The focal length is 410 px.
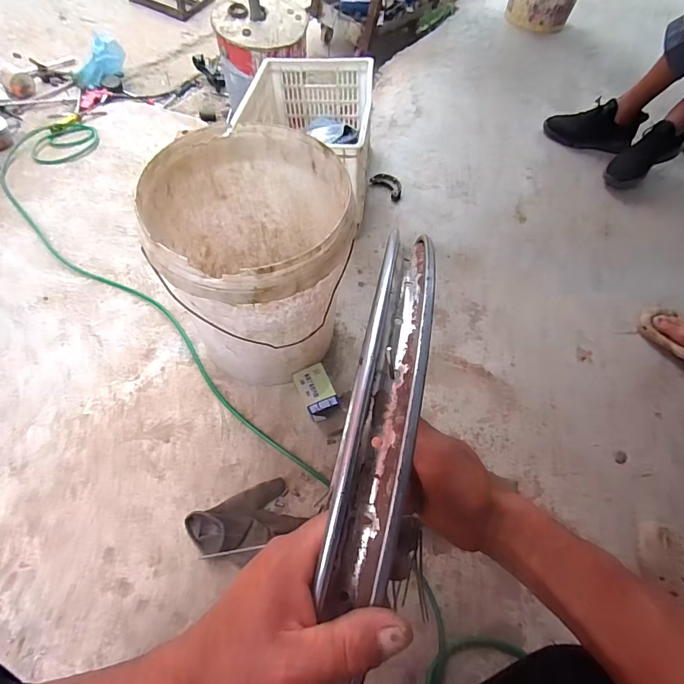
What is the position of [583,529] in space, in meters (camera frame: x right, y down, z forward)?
(0.417, 0.324, 0.705)

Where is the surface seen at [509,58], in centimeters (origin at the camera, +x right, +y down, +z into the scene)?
(65.1, -110.0, 158.5)

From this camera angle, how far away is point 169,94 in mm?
1598

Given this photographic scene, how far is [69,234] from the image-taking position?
1.026m

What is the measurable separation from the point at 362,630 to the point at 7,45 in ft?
7.481

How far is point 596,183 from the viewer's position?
1205 millimetres

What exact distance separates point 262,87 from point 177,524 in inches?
41.08

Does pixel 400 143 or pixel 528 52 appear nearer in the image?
pixel 400 143

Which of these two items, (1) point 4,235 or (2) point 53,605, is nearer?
(2) point 53,605

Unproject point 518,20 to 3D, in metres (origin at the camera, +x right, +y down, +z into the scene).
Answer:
(0.747, -1.362, 1.729)

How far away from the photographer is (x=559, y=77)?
1.560 m

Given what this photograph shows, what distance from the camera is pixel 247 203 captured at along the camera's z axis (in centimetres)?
76.1

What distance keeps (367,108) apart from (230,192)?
1.351 feet

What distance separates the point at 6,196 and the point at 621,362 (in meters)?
1.616

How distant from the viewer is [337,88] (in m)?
1.132

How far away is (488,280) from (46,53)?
1888mm

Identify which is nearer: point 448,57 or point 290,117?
point 290,117

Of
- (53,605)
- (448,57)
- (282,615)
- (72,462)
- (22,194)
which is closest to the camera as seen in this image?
(282,615)

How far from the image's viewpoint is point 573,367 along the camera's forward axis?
87.8 cm

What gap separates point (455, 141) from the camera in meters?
1.253

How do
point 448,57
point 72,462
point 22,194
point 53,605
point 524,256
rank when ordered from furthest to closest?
point 448,57
point 22,194
point 524,256
point 72,462
point 53,605

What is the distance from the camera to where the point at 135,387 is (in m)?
0.787

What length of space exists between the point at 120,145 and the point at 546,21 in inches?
68.65
